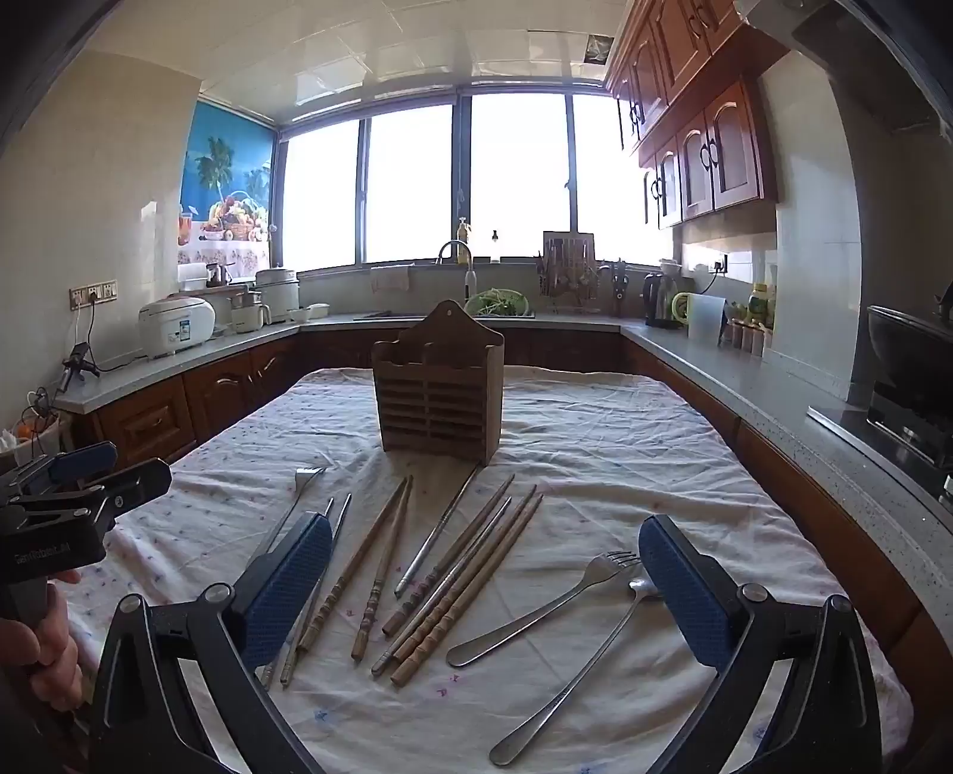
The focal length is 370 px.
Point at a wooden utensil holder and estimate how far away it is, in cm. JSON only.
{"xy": [438, 380], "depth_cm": 41.2}
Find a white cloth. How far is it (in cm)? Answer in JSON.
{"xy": [617, 450], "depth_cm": 45.3}
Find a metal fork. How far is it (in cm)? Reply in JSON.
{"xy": [603, 568], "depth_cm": 24.3}
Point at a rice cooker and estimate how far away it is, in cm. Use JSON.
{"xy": [173, 323], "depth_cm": 99.1}
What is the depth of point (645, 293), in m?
1.35
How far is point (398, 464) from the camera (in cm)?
42.7
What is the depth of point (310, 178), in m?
1.98
